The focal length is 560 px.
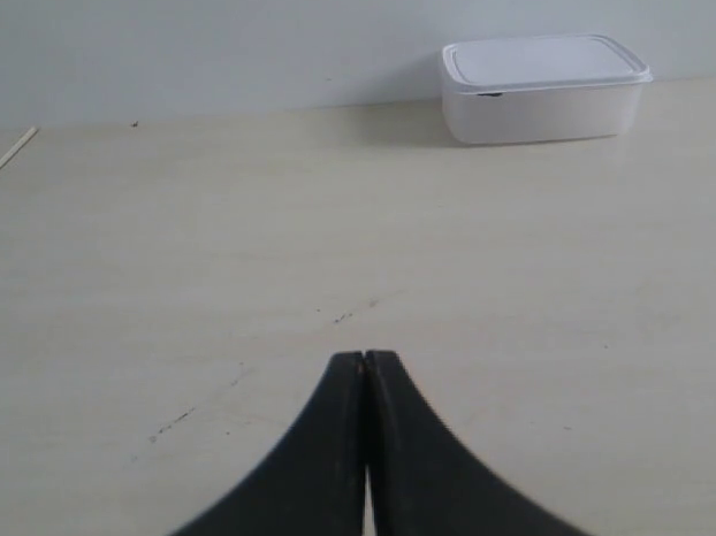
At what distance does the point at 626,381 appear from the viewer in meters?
0.33

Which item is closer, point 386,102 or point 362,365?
point 362,365

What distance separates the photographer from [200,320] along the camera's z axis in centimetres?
38.9

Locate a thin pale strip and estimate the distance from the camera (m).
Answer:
(14, 151), 0.617 m

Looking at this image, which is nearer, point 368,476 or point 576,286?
point 368,476

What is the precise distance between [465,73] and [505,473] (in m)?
0.38

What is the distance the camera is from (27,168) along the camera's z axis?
1.921 feet

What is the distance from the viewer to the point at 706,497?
27.1 centimetres

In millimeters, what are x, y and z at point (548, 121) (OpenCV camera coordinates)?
(181, -139, 534)

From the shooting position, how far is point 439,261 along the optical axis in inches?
16.58

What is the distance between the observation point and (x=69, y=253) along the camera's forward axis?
18.11 inches

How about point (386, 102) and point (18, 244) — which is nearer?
point (18, 244)

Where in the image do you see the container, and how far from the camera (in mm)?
[543,89], 510 mm

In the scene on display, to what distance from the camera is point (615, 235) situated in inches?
16.96

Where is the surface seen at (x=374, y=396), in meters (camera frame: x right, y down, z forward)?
(0.003, 0.022, 0.097)

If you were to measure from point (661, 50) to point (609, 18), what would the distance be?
0.253 feet

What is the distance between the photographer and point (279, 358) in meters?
0.36

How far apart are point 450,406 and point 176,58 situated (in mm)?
486

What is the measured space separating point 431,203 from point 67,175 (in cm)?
36.4
